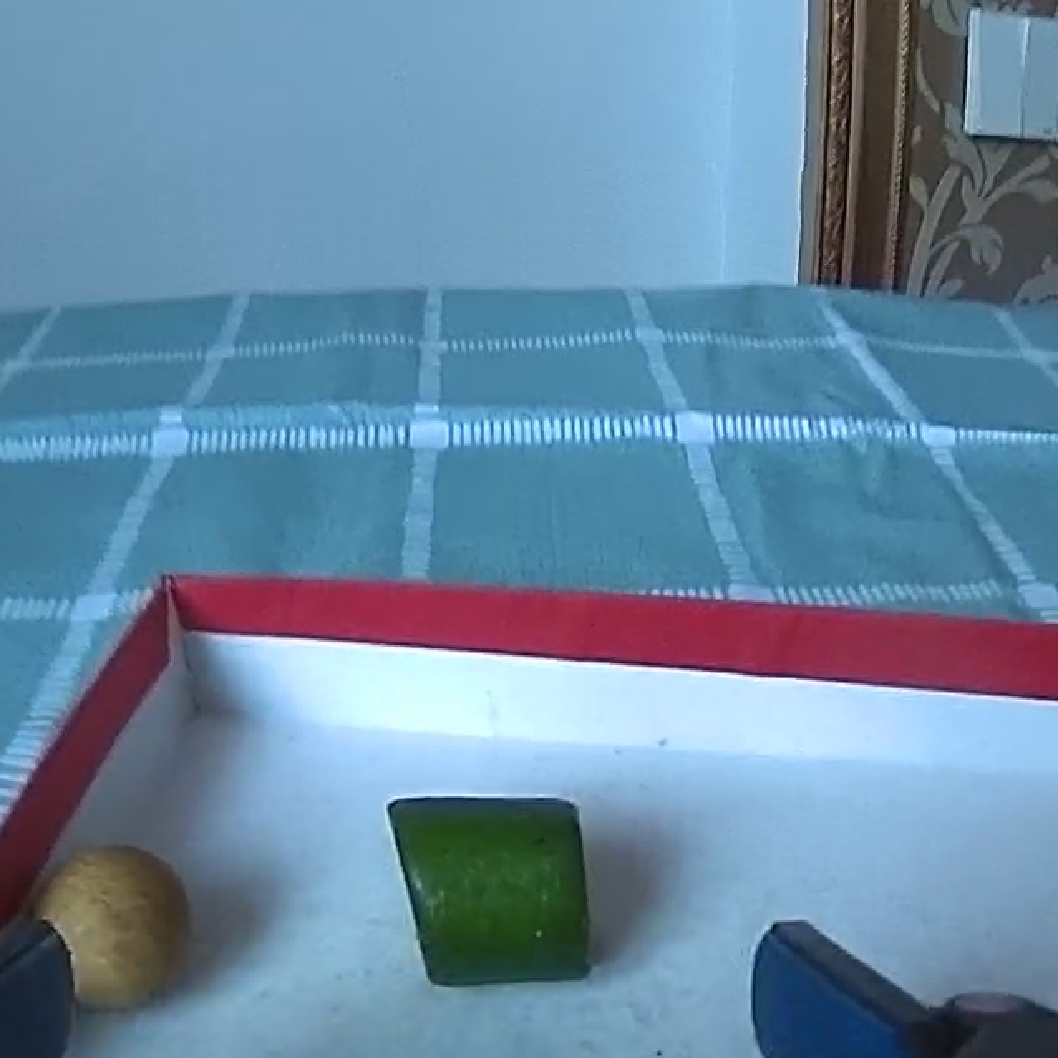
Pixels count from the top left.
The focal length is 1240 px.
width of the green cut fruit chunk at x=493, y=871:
1.1in
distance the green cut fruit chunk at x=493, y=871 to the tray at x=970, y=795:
4.6in
